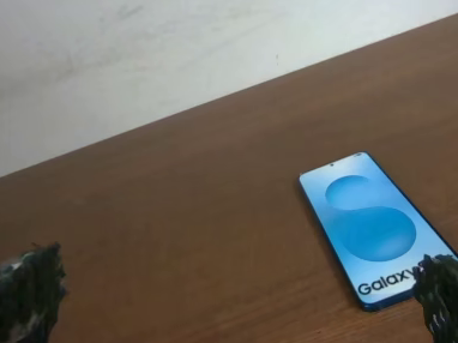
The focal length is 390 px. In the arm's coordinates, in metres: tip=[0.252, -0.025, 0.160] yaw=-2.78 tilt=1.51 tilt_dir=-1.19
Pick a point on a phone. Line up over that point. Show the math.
Phone: at (384, 236)
Going straight down, the gripper lands: below the picture
Offset right in the picture ≈ 0.057 m
Offset up in the picture ≈ 0.154 m
Picture right, in the arm's axes = (cos(yaw), sin(yaw)) = (cos(-2.78), sin(-2.78)) = (-0.935, -0.354)
Picture up, in the arm's axes = (-sin(yaw), cos(yaw)) = (0.354, -0.935)
Move = offset right * picture right + offset up * picture up = 0.057 * (-0.935, -0.354) + 0.154 * (0.354, -0.935) = (0.001, -0.164) m
New position = tip + move = (0.252, -0.025) + (0.001, -0.164) = (0.253, -0.189) m
Length of the move = sqrt(0.001^2 + (-0.164)^2) = 0.164 m
Lined up before moving (within 0.02 m)? 0.164 >= 0.02, so no
